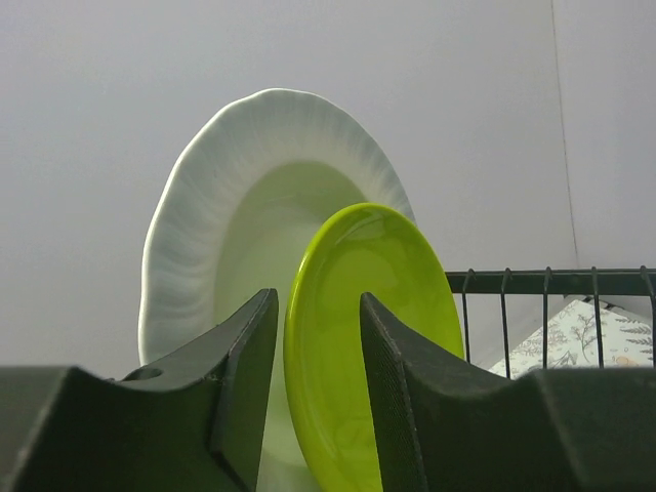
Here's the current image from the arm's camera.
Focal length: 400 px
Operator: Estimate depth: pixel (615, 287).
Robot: Seen from the camera, pixel (615, 287) lies at a depth of 22.6 centimetres.
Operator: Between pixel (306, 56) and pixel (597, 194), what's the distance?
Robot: A straight line from pixel (306, 56) to pixel (597, 194) would be 41.4 centimetres long.
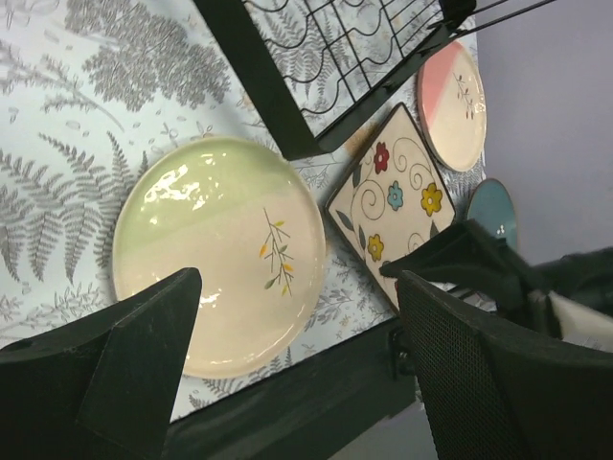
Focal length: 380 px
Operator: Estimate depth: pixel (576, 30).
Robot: Seen from the camera, pixel (576, 30) lies at a depth of 60.5 centimetres.
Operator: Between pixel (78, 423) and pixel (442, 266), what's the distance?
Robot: A straight line from pixel (78, 423) to pixel (442, 266) would be 25.2 centimetres long.
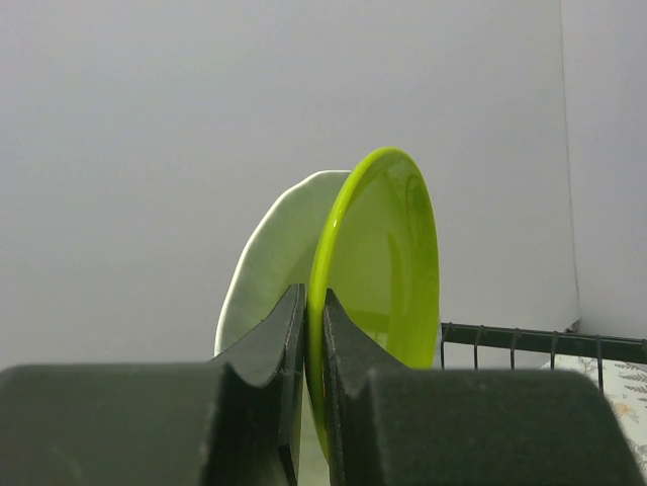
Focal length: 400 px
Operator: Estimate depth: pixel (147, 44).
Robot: Seen from the camera, pixel (147, 44) lies at a depth of 29.7 centimetres.
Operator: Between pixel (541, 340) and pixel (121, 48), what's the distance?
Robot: A straight line from pixel (541, 340) to pixel (121, 48) would be 36.3 centimetres long.
